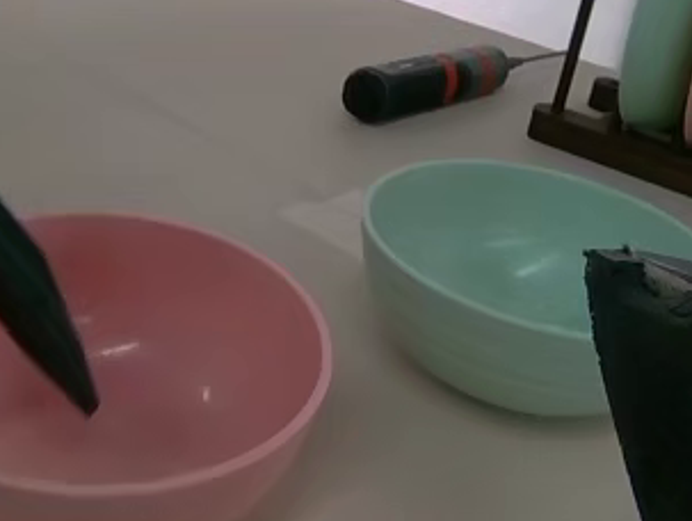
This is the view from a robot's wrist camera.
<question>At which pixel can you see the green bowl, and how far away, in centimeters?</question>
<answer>x=510, y=291, 38.4 centimetres</answer>
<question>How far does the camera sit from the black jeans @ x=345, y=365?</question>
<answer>I can't see the black jeans here.</answer>
